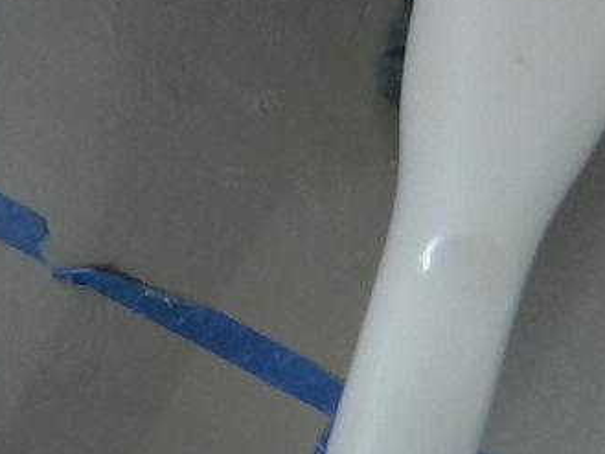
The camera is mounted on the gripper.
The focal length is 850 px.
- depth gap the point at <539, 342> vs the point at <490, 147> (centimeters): 6
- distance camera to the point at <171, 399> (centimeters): 20
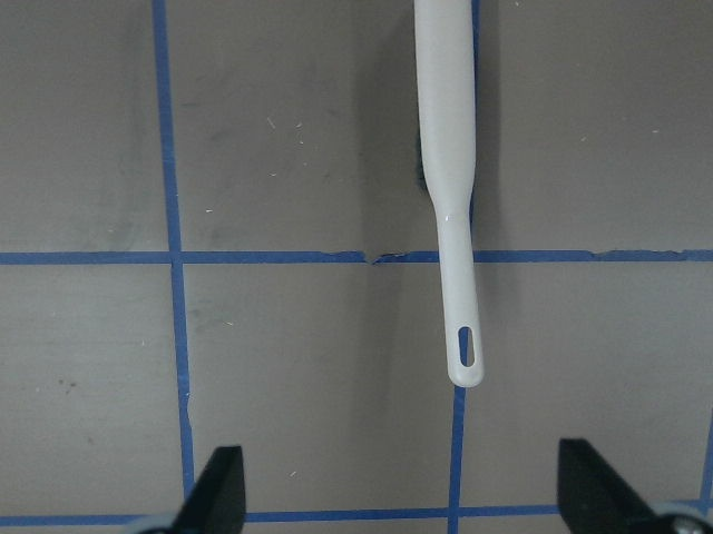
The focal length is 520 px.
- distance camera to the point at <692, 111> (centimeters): 41
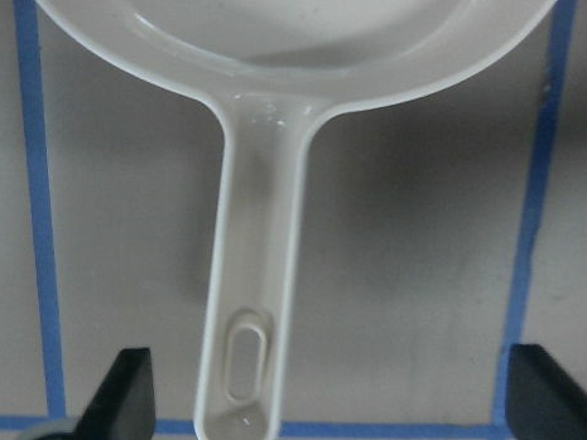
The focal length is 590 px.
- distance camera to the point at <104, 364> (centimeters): 30
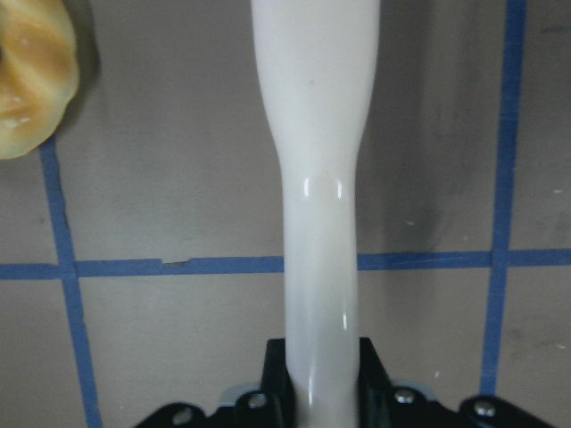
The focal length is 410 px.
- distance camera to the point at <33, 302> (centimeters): 24
